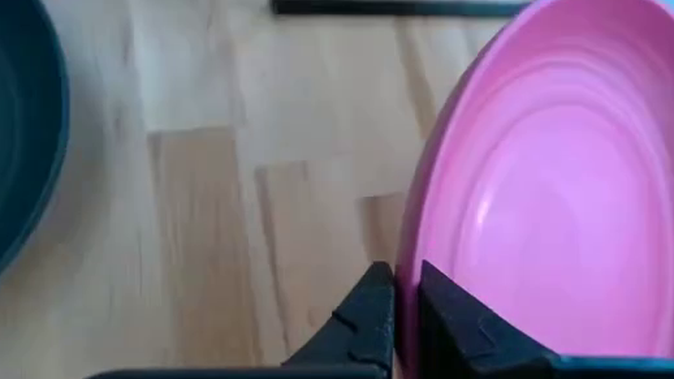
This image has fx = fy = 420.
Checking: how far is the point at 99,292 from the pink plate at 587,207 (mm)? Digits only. 194
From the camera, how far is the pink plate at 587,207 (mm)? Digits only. 148
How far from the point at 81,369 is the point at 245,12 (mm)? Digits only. 179
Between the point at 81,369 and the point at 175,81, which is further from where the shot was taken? point at 175,81
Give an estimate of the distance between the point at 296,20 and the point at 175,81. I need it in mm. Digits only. 71
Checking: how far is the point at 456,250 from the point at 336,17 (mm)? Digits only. 161
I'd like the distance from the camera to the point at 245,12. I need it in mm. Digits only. 223
